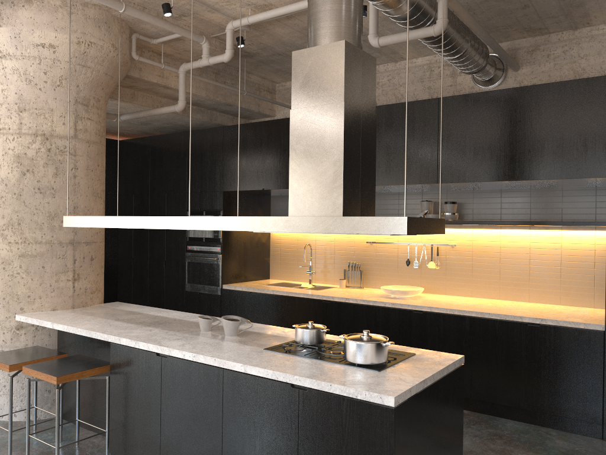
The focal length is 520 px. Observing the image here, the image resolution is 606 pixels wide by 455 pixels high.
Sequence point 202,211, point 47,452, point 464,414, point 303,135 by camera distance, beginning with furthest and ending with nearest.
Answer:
point 202,211
point 464,414
point 47,452
point 303,135

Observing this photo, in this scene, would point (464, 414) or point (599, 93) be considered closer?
point (599, 93)

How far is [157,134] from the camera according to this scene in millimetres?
8408

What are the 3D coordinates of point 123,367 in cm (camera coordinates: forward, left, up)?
(359, 123, -95)

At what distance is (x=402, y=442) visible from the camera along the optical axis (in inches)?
98.8

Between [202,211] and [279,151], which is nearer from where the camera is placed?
[279,151]

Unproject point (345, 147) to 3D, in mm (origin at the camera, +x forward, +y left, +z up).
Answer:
(2952, -241, 451)

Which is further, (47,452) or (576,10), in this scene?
(576,10)

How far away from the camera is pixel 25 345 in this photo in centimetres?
458

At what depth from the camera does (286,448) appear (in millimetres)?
2790

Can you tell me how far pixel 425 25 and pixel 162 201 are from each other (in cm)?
467

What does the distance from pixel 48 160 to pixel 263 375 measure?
3.03 m

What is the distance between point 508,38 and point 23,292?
5453mm

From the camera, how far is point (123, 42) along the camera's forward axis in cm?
500

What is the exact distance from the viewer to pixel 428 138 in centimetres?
523

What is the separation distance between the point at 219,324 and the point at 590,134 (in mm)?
3447

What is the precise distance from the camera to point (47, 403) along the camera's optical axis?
15.3ft

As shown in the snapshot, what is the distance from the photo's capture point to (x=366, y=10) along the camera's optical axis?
4516mm

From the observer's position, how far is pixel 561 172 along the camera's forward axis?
4533 mm

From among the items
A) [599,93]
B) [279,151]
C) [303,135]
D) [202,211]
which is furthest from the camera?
[202,211]

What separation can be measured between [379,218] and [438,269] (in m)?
3.73

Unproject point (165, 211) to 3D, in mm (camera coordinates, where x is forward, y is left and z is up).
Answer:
(7484, 1954, 224)

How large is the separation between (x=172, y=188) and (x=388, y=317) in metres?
3.67
